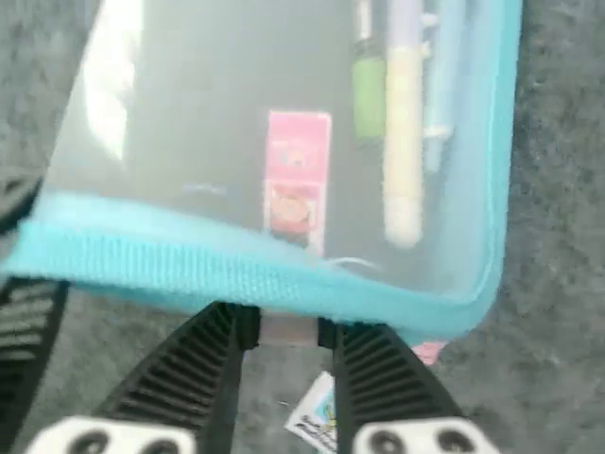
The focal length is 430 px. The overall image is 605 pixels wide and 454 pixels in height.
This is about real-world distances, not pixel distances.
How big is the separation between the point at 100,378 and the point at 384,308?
0.14 metres

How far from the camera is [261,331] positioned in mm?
123

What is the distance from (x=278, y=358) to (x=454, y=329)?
8.9cm

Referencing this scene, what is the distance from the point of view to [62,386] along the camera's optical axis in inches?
7.66

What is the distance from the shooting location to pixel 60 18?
18.4cm

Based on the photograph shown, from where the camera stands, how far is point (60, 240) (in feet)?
0.37

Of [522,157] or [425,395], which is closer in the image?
[425,395]

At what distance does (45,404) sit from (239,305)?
0.465 feet

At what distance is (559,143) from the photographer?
0.621 ft

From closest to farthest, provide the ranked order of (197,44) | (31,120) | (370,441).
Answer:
1. (370,441)
2. (197,44)
3. (31,120)

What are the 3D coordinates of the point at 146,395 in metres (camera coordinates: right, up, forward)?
(-0.033, -0.033, 0.085)

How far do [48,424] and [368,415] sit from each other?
181 mm

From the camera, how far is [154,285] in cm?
11.3

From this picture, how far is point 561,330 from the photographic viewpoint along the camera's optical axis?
0.619 feet

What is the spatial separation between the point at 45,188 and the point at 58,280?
0.095 ft

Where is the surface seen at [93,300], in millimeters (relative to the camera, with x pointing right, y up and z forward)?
(-98, -33, 192)

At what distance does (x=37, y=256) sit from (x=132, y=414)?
58 mm

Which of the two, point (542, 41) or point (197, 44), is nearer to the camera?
point (197, 44)

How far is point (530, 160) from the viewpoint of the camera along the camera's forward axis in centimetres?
18.9

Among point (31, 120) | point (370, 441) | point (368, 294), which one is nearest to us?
point (370, 441)

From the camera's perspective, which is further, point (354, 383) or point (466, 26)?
point (466, 26)

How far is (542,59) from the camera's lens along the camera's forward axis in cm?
18.9

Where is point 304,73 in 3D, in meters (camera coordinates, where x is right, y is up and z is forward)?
(-0.002, 0.061, 0.170)
